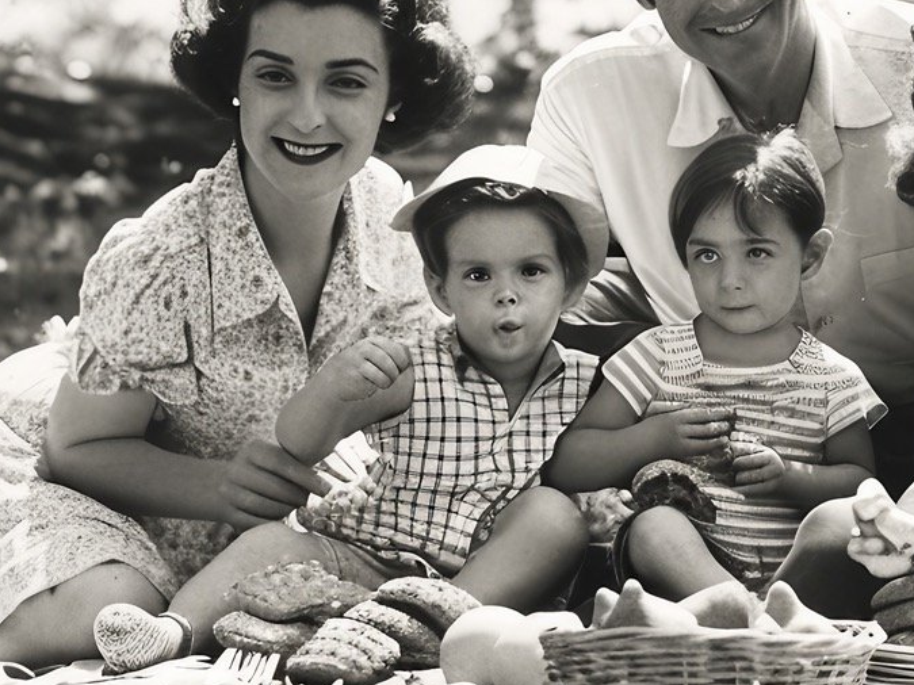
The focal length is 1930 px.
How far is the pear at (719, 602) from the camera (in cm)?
251.0
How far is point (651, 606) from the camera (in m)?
2.439
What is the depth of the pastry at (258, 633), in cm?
298.0
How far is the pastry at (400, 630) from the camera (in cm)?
293.8
